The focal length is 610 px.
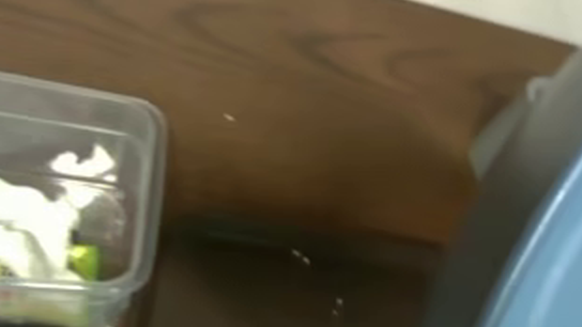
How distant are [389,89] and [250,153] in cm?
17.1

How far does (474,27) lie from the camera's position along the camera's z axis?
707 mm

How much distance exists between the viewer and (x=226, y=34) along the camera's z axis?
59.6 centimetres

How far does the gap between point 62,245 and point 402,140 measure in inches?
12.31

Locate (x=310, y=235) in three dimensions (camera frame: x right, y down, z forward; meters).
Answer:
(0.017, 0.059, 0.500)

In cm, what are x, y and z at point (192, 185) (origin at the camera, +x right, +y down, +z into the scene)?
(-7.5, 1.8, 50.1)

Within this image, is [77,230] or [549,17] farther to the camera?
[549,17]

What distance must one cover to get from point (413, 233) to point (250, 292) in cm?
15.9

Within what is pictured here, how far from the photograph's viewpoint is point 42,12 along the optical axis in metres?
0.555

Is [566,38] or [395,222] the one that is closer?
[395,222]

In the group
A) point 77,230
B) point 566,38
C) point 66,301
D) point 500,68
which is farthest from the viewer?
point 566,38

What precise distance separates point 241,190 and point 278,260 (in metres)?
0.067

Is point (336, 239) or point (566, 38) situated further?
point (566, 38)

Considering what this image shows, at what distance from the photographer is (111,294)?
1.151 ft

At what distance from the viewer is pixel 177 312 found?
438mm

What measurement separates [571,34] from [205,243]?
1.771ft

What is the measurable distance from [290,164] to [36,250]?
21.2 centimetres

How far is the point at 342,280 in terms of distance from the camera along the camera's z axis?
484 mm

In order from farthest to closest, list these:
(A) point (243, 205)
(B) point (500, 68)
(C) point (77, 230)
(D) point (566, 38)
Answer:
(D) point (566, 38) > (B) point (500, 68) > (A) point (243, 205) > (C) point (77, 230)

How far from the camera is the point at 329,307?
469 millimetres

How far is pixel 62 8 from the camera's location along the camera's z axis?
1.844 feet

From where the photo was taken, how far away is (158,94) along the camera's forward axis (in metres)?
0.539

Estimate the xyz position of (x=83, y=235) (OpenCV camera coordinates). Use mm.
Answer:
(-140, 51, 444)
